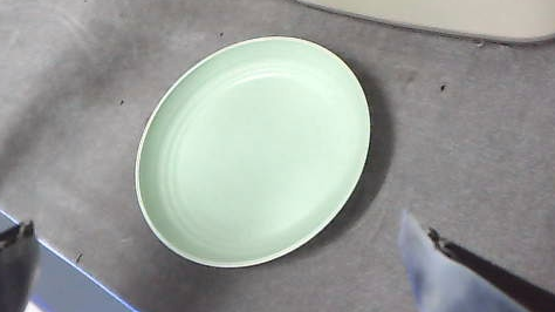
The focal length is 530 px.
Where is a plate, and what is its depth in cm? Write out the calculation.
Location: (253, 151)
Opposite edges: (163, 241), (342, 61)
Size in the image = √((342 - 163)² + (241 - 61)²) = 254 px
True size ≈ 19.6 cm
Depth = focal length × true size / size in the image = 530 × 19.6 / 254 = 40.9 cm
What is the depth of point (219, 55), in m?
0.47
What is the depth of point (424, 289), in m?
0.12
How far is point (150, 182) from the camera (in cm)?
44.4
